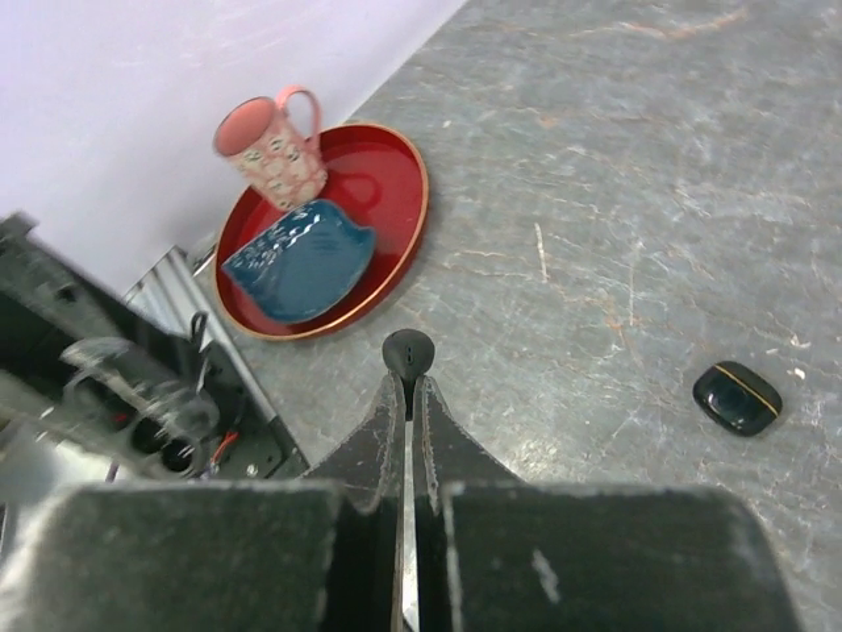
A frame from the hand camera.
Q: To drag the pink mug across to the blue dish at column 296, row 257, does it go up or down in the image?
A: down
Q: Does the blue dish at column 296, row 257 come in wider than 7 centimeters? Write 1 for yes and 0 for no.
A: 1
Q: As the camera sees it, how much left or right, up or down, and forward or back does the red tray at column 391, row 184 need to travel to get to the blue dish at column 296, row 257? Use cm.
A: 11.4 left / 8.8 down / 0.2 back
